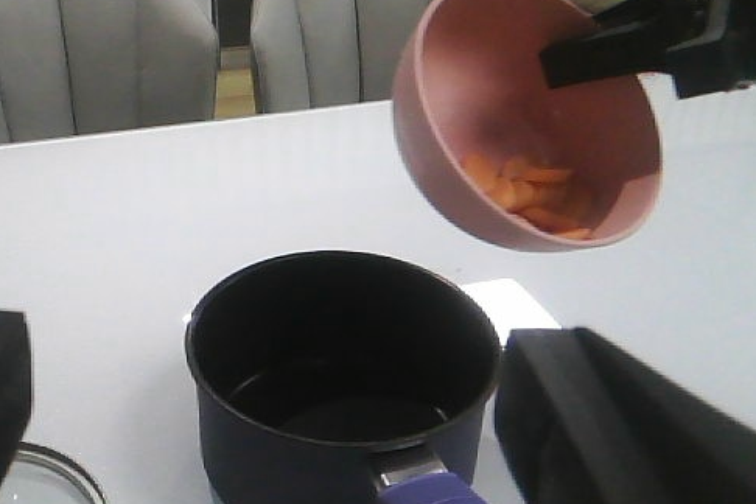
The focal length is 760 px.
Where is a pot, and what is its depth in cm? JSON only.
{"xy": [346, 366], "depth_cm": 51.2}
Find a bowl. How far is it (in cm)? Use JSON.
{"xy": [476, 108], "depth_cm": 38.7}
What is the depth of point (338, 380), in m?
0.504
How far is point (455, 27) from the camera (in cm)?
37.1
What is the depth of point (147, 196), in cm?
75.9
